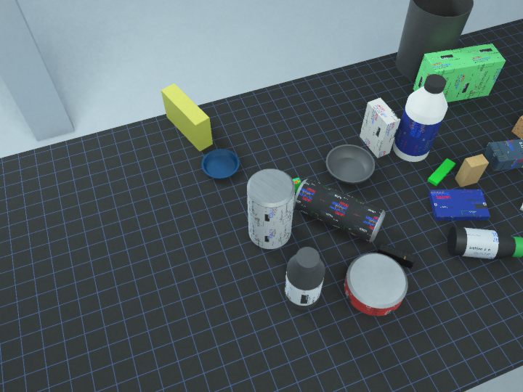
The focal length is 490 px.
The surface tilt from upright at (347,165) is 90°.
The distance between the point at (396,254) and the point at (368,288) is 81 mm.
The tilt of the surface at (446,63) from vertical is 90°.
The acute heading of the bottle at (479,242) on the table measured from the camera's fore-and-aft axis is 84°.
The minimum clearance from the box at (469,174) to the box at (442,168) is 14 mm.
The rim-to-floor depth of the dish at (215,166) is 7 mm.
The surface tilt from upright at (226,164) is 90°.
